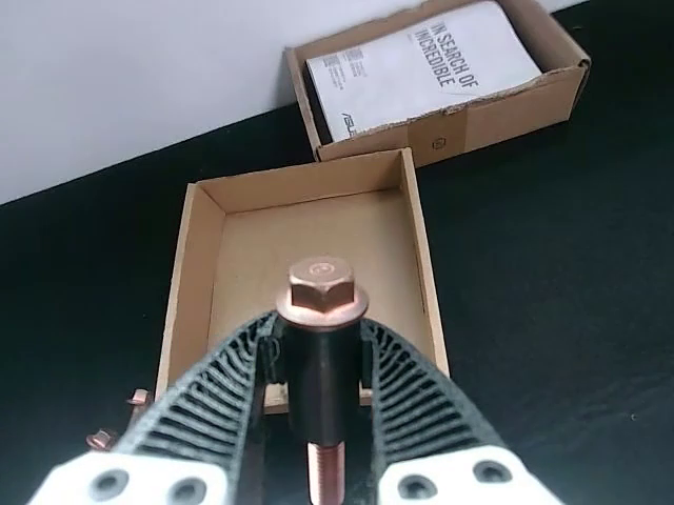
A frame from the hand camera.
Looking at point (538,303) and the copper bolt at (321,289), the one further back is point (538,303).
Along the camera's viewing axis, the dark sleeve at (319,385) is 118 millimeters out.
The camera is separated from point (530,311) by 283 millimeters.
The depth at point (438,195) is 337 millimeters.
The distance between the lens and point (268,136) is 402 millimeters.
Point (467,139) lies at roughly 336 millimeters from the camera.
Seen from the camera, point (187,170) lies at a depth of 401 millimeters.
